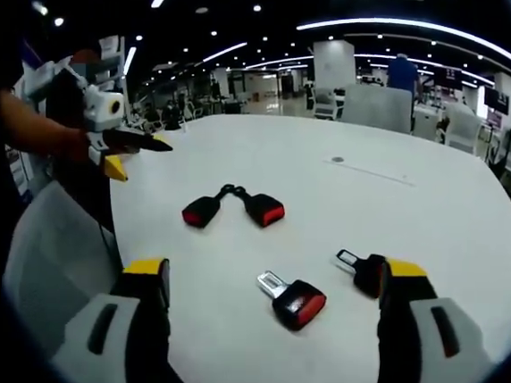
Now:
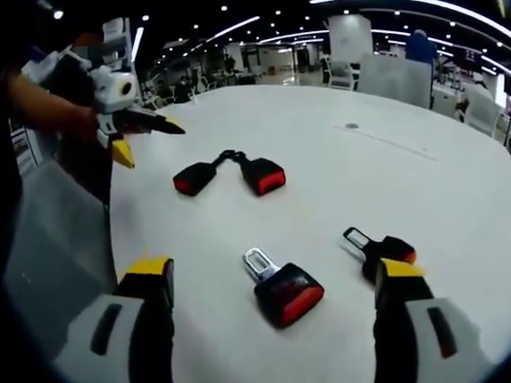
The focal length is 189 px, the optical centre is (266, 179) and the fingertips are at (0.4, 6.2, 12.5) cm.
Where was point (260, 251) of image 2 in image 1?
[271, 274]
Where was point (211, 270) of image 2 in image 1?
[230, 291]
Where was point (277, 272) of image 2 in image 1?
[288, 288]
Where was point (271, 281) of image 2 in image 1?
[284, 295]
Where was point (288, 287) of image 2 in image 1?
[298, 297]
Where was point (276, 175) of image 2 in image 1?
[277, 209]
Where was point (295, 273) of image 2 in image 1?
[303, 287]
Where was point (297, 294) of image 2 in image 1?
[306, 302]
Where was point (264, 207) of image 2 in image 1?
[268, 237]
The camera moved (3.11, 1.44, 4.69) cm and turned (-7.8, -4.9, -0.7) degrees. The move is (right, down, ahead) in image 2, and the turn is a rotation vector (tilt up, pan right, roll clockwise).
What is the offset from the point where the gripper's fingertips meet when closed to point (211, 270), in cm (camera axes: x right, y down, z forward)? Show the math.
Same point in image 1: (230, 291)
Lens distortion: significant, but it mostly cancels in the depth
Corrected for the turn = (230, 291) rotated by (7.8, 4.9, 0.7) degrees = (247, 257)
Parallax in x = 247 - 211 = 36 px
Pixels from centre = 247 - 266 = -19 px
Depth = (focal length * move right - pixels from centre * move ahead) / parallax = (189 * 3.11 - (-19) * 4.69) / 36 = (587.79 - (-89.11)) / 36 = 676.9 / 36 = 18.8 cm
Right of the camera ≈ -6.2 cm
Down from the camera ≈ 10.1 cm
Offset = (right, down, depth) - fingertips = (-6.2, 10.1, 18.8) - (0.4, 6.2, 12.5) = (-6.6, 3.9, 6.3) cm
If I closed now, would that point be between the fingertips? no
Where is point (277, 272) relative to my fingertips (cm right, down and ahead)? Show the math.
Same point in image 1: (288, 288)
Lens distortion: too large to triangulate
Estimated depth ≈ 15.3 cm
Right of the camera ≈ 1.0 cm
Down from the camera ≈ 8.3 cm
Offset = (right, down, depth) - fingertips = (1.0, 8.3, 15.3) - (0.4, 6.2, 12.5) = (0.6, 2.1, 2.8) cm
If I closed now, would that point be between the fingertips? no
